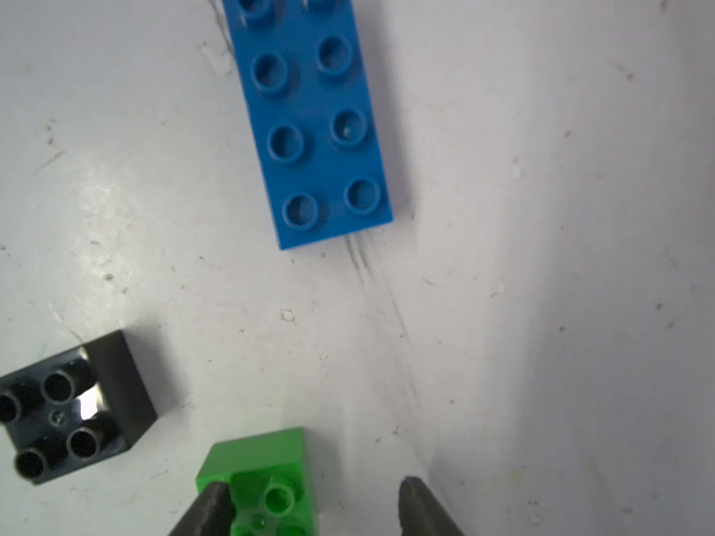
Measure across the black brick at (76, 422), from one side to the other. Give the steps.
True span ~ 3.0 cm
Edges: (50, 357), (93, 464)
Span in the image = sqrt((93 - 50)**2 + (464 - 357)**2) = 115 px
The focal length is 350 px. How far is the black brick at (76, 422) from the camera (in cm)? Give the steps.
Depth = focal length * true span / span in the image = 350 * 3.0 / 115 = 9.1 cm
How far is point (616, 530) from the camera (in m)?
0.125
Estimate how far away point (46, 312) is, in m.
0.114
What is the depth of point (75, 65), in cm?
10.5
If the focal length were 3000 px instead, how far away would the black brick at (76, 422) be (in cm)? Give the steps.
Depth = focal length * true span / span in the image = 3000 * 3.0 / 115 = 78.3 cm
